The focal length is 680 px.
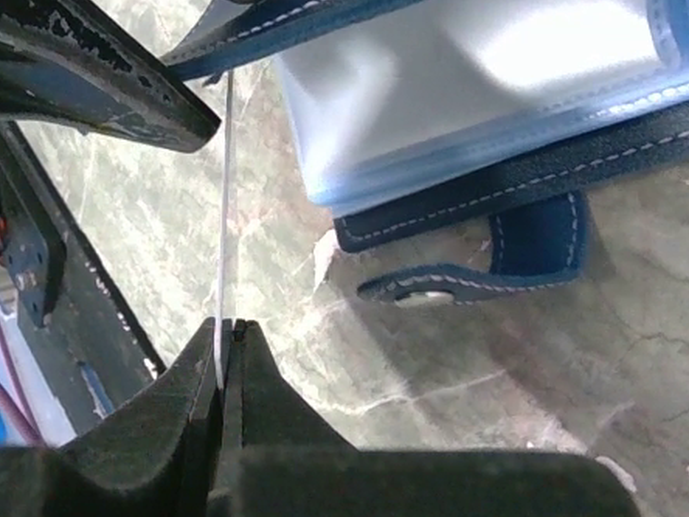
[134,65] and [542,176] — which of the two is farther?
[542,176]

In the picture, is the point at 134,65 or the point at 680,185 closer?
the point at 134,65

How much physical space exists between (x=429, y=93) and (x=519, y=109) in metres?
0.018

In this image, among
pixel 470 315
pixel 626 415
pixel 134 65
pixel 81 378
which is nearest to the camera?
pixel 134 65

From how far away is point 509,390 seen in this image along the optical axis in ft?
0.510

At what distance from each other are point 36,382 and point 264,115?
313mm

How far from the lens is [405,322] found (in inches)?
6.84

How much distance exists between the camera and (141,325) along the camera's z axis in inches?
11.46

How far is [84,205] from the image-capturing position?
31.2cm

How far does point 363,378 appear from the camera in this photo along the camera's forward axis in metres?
0.190

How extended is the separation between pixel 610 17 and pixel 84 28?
7.6cm

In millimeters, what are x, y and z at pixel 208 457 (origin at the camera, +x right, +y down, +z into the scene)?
(-16, 23, 76)

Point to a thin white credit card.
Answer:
(222, 236)

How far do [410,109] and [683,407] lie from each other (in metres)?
0.073

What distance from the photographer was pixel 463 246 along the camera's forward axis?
156 mm

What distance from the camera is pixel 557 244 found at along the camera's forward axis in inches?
5.23

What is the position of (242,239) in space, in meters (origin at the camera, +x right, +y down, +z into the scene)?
(-0.034, -0.006, 0.220)

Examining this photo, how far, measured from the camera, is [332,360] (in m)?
0.198
